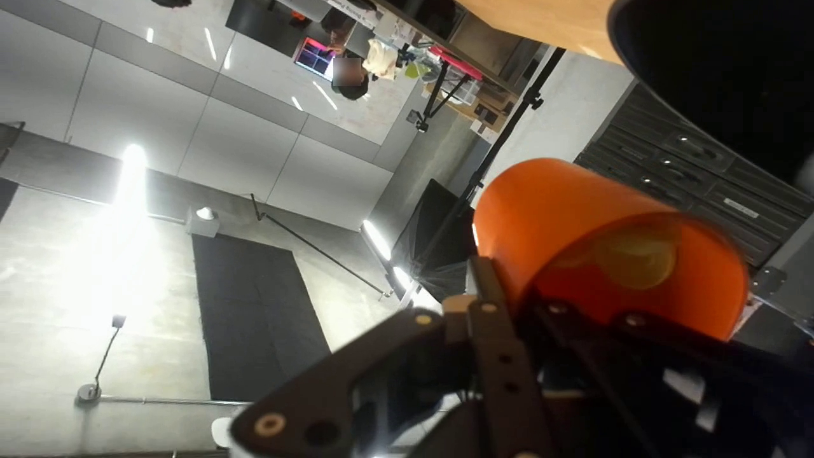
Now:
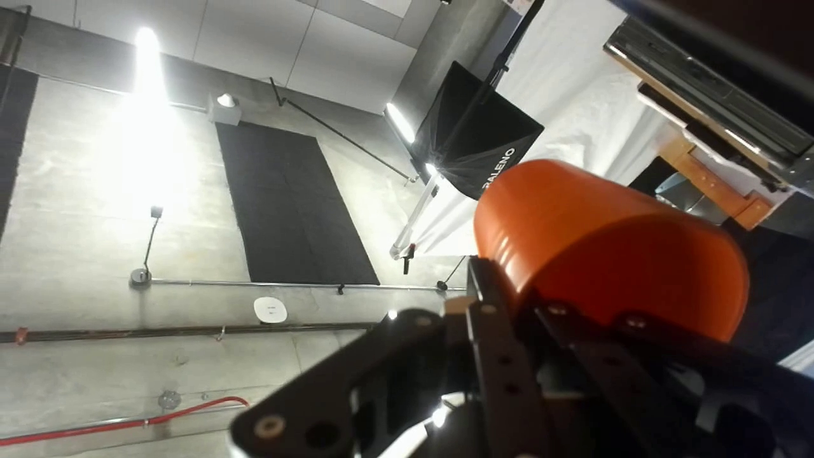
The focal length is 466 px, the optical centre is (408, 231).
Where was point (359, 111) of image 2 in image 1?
[336, 227]
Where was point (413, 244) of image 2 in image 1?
hidden
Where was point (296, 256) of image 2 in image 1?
[263, 373]
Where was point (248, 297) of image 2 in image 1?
[206, 417]
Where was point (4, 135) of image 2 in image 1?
out of view
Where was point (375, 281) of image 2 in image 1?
hidden
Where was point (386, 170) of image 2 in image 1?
[361, 284]
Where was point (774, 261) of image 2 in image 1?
hidden
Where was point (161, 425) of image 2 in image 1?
out of view
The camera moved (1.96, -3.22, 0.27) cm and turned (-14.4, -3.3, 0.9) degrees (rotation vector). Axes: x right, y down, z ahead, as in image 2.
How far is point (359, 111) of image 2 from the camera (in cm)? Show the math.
In image 1: (336, 227)
Lens distortion: small
Without the rotation = (336, 227) rotated by (14.4, 3.3, -0.9) degrees = (360, 109)
Shift in y = 109 - 111 = -2 px, too small to triangulate
Estimated depth ≈ 599.9 cm
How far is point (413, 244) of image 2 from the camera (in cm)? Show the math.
In image 1: hidden, so can't triangulate
Estimated depth ≈ 256.7 cm
